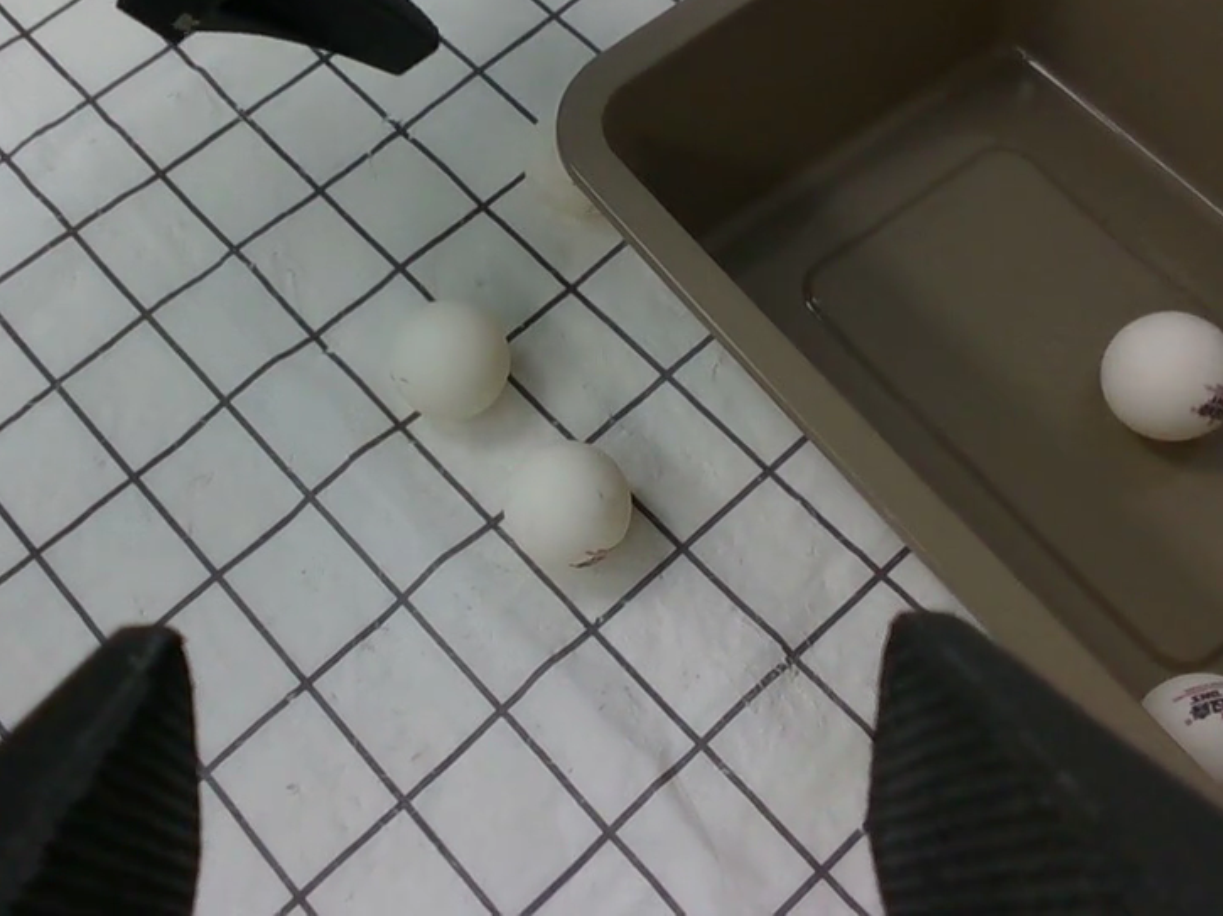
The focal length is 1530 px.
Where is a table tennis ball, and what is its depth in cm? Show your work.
Pixel: (1169, 365)
Endpoints: (1141, 434), (1199, 318)
Apparent span = √((1199 − 1141)² + (434 − 318)²) = 130 px
Physical span ≈ 4.0 cm
Distance = focal length × physical span / apparent span = 1530 × 4.0 / 130 = 47.1 cm
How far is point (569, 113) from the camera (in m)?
0.471
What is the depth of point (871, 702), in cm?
46.5
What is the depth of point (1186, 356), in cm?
47.2
